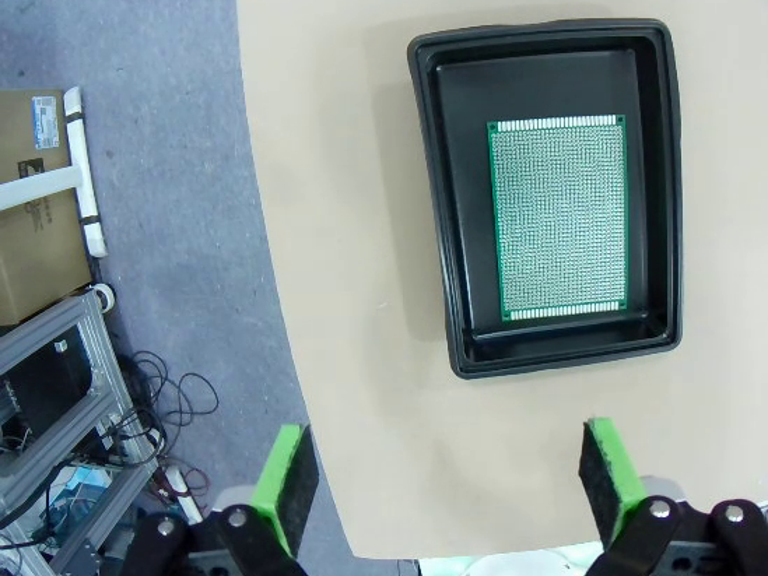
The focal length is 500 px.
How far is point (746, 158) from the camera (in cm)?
27.5
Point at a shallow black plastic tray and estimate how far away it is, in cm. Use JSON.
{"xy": [570, 67], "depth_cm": 25.8}
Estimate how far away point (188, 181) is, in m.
1.152
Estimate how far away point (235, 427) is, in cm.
138.5
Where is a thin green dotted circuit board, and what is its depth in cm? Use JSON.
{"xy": [557, 167], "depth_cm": 27.9}
